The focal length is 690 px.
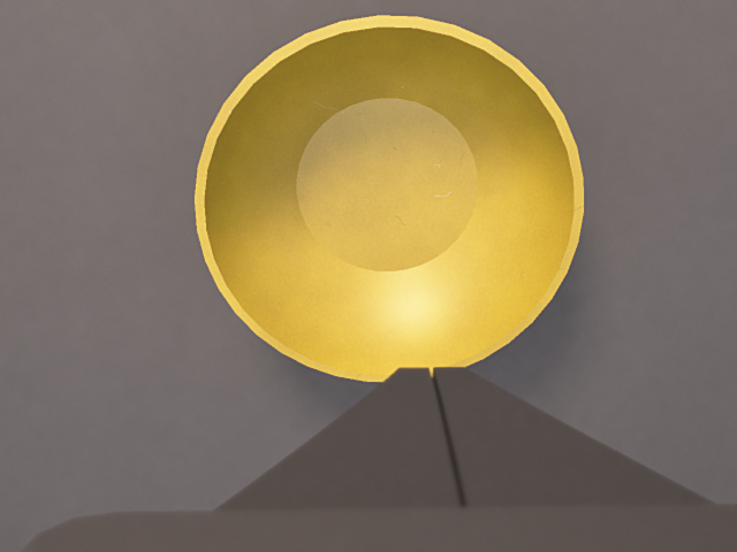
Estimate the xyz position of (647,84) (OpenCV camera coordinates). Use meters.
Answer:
(0.095, -0.065, 0.234)

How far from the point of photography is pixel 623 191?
9.84 inches

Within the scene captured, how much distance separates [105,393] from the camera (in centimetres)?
29.0

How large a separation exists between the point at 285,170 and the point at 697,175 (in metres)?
0.148

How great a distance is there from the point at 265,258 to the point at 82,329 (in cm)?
9.0

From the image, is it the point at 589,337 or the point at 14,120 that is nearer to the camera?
the point at 14,120

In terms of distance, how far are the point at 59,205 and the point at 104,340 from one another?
0.193 ft

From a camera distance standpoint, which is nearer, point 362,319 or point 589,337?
point 362,319

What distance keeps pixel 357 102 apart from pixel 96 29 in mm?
90

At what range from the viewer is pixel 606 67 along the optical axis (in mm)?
231

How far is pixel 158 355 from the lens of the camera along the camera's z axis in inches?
11.09

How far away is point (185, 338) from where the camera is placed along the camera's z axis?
278 millimetres

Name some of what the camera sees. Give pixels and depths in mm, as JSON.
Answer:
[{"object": "bowl", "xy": [389, 198], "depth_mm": 248}]

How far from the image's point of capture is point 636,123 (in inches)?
9.42

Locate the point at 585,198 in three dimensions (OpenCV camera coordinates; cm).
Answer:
(8.0, -2.8, 25.1)

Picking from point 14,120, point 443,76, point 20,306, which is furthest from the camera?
point 20,306

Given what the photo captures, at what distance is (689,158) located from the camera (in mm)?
245

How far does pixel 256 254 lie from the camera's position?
24.1 cm
